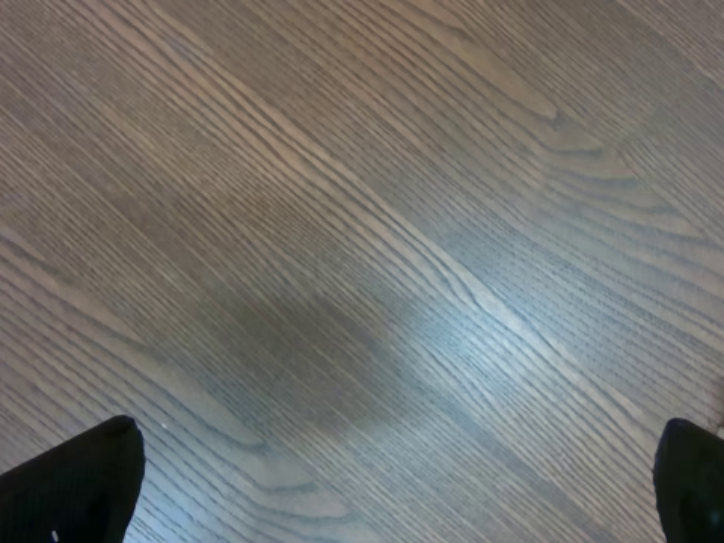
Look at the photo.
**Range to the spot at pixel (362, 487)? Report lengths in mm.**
Roughly 303 millimetres.

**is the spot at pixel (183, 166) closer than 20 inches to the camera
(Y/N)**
Y.

